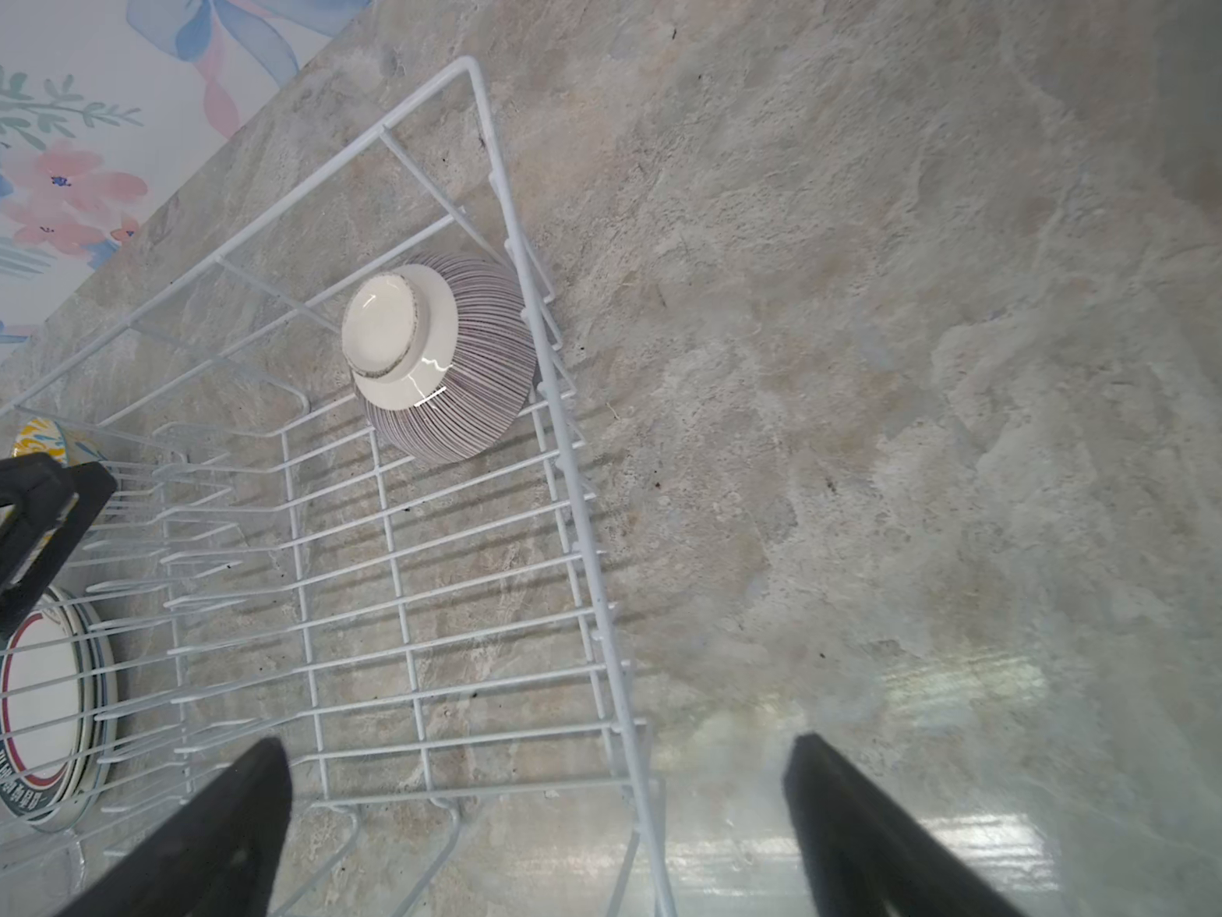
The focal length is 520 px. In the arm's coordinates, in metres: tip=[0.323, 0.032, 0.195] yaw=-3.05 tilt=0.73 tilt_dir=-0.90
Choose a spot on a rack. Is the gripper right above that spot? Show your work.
Rack: pixel (322, 589)
Going straight down, the gripper lands at: (699, 621)
Error right in the picture ≈ -0.259 m
Error up in the picture ≈ 0.007 m
Picture right, in the arm's axes = (cos(yaw), sin(yaw)) = (cos(-3.05), sin(-3.05)) = (-0.996, -0.091)
Picture up, in the arm's axes = (-sin(yaw), cos(yaw)) = (0.091, -0.996)
Move = error right × picture right + error up × picture up = -0.259 × (-0.996, -0.091) + 0.007 × (0.091, -0.996) = (0.259, 0.017) m
New position = tip + move = (0.323, 0.032) + (0.259, 0.017) = (0.582, 0.049) m
Distance to move = √(0.259² + 0.017²) = 0.260 m
Lined up (within 0.02 m)? 0.260 ≥ 0.02, so no
